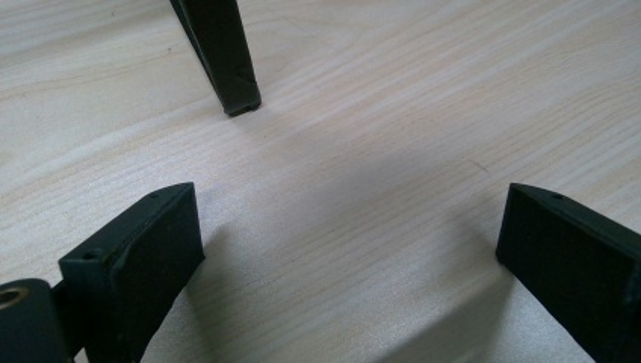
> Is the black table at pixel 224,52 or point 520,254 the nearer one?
point 520,254
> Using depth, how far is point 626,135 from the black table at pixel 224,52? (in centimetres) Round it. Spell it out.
eighteen centimetres
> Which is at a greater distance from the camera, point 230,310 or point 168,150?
point 168,150
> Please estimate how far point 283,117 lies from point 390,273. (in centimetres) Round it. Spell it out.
eight centimetres
